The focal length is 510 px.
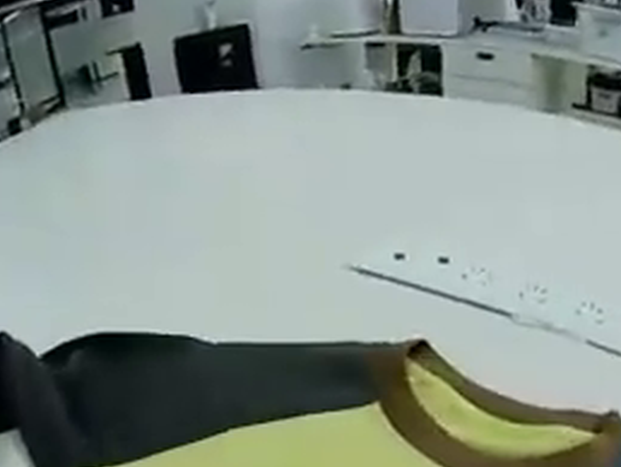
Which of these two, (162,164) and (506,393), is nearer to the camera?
(506,393)

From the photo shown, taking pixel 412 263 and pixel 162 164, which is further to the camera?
pixel 162 164

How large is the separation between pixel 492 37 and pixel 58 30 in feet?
16.836

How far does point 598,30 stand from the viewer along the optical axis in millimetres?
1725

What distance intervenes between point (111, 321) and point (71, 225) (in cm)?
25.3

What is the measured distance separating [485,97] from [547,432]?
83.69 inches

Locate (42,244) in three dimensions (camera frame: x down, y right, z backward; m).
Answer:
(-0.007, -0.301, -0.521)

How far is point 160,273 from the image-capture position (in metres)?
0.405

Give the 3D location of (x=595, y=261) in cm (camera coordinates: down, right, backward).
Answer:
(0.9, 21.8, -35.1)

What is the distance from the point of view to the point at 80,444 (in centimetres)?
23.7

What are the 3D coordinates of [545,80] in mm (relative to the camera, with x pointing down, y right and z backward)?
(-780, 1042, -2124)

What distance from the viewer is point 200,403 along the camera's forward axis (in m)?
0.259

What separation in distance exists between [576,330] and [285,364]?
180mm

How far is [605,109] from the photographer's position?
3.887m

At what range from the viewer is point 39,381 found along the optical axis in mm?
256

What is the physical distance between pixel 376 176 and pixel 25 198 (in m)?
0.544

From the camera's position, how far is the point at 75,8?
5258mm

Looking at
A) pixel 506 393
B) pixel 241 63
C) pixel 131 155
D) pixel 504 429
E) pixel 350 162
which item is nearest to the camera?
pixel 504 429

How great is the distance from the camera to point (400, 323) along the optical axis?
30.4 centimetres

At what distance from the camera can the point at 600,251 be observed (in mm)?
364

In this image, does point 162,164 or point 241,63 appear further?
point 241,63

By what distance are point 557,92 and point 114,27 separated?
2.798 m

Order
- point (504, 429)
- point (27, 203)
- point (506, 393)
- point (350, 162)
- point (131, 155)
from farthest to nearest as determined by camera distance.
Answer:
point (131, 155) → point (27, 203) → point (350, 162) → point (506, 393) → point (504, 429)
